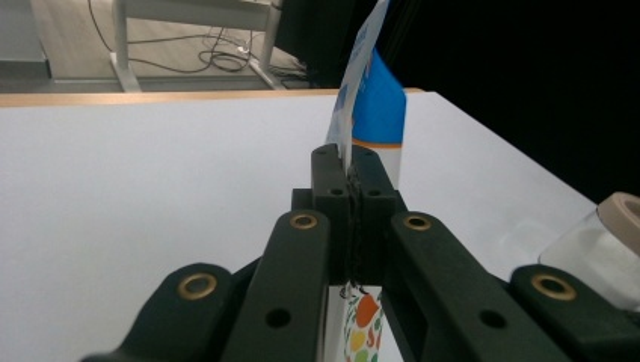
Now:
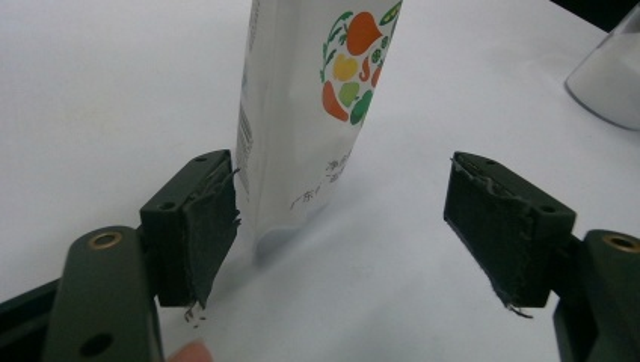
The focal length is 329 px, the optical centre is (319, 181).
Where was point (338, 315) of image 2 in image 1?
out of view
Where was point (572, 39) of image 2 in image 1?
[539, 198]
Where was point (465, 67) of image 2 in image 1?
hidden
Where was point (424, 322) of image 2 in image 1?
out of view
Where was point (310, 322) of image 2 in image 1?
out of view
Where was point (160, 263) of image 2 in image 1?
on the gripper
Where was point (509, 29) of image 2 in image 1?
[485, 192]
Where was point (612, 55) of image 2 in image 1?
[579, 255]
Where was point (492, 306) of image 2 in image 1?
out of view
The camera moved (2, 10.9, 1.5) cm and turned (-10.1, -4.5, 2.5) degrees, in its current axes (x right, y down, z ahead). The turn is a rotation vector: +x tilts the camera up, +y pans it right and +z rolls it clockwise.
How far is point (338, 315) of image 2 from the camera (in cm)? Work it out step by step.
Same point in image 1: out of view, so can't triangulate
Estimated depth ≈ 12.1 cm
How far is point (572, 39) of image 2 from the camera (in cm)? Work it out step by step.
Same point in image 1: (539, 198)
Lens distortion: small
With the camera's turn undone = (539, 198) rotated by (10.1, 4.5, -2.5) degrees = (580, 128)
Parallax in y = 128 - 39 = 89 px
Pixels from centre = 128 - 181 = -53 px
Depth = (focal length * move down - pixels from centre * move ahead) / parallax = (329 * 10.9 - (-53) * 1.5) / 89 = (3586.1 - (-79.5)) / 89 = 3665.6 / 89 = 41.2 cm
